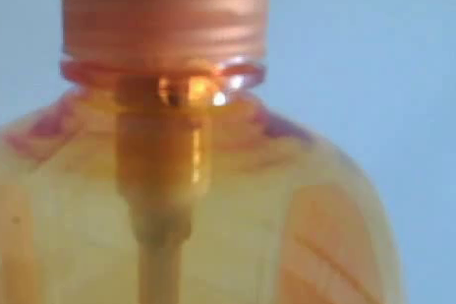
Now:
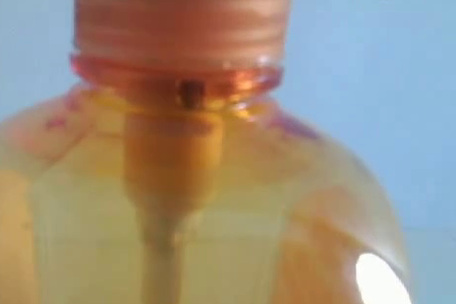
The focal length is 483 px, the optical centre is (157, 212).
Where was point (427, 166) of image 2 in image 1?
out of view
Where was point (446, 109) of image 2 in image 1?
out of view
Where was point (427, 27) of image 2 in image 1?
out of view
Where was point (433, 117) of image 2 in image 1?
out of view
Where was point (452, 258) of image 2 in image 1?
out of view
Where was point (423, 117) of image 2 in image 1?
out of view
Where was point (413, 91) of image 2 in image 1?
out of view
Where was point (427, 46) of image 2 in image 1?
out of view
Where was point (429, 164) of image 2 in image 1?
out of view
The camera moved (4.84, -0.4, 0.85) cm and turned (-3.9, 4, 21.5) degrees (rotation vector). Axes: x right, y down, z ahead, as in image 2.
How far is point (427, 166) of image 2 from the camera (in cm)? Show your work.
In image 1: out of view, so can't triangulate
Estimated depth ~ 51.3 cm
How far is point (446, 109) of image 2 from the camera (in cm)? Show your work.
In image 1: out of view, so can't triangulate
Estimated depth ~ 47.8 cm
